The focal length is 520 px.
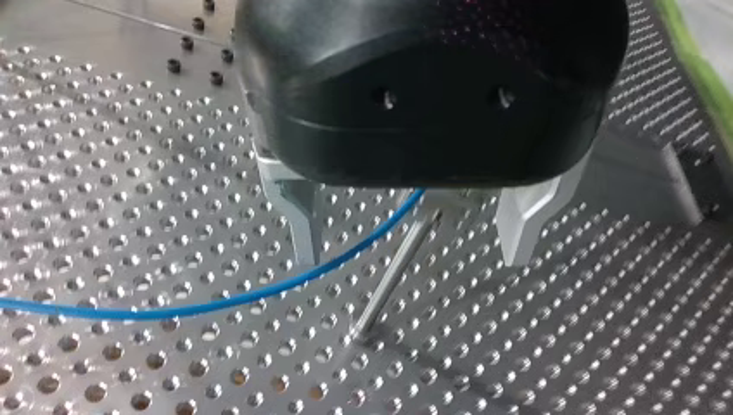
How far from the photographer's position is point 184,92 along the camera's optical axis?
0.371 metres

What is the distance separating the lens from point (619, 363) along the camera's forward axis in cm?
33.4

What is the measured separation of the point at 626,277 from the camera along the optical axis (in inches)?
15.15

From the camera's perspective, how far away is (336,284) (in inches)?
12.13

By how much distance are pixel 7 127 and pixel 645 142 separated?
52.3cm

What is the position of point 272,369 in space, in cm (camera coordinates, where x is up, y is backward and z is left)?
(-7.6, -26.8, 5.0)

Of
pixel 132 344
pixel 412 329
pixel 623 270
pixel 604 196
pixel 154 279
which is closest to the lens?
pixel 132 344

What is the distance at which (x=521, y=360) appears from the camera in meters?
0.314

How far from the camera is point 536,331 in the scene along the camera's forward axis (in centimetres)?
33.2

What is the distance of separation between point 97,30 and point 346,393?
0.316 metres

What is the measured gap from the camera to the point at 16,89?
1.084 ft

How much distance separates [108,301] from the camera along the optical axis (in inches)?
10.39

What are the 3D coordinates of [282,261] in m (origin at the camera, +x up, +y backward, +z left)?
(-0.025, -0.308, 0.052)

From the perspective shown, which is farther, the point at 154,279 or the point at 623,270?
the point at 623,270

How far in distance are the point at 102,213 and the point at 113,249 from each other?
0.084 ft

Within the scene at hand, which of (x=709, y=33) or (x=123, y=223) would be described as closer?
(x=123, y=223)

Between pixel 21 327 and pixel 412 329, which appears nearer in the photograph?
pixel 21 327

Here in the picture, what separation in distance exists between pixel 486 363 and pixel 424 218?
126mm

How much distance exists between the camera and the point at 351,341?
0.951ft

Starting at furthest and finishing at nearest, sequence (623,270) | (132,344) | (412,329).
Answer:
1. (623,270)
2. (412,329)
3. (132,344)

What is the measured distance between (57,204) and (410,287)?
0.205 meters

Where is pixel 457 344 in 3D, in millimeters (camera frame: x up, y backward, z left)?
(-73, -307, -50)

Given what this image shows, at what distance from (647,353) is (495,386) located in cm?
12.2
